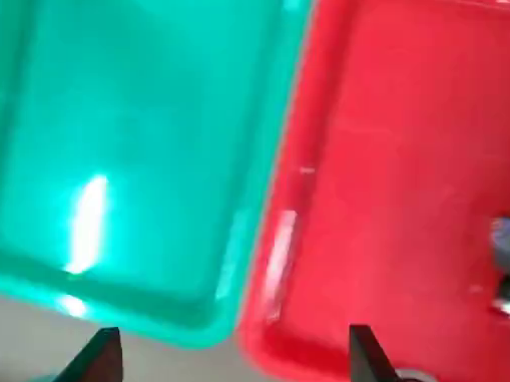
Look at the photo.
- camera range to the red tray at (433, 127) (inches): 11.7
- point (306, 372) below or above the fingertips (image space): below
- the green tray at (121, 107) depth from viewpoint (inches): 12.8
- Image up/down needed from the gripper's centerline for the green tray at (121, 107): up
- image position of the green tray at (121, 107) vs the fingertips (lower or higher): higher
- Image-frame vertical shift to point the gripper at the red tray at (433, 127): up
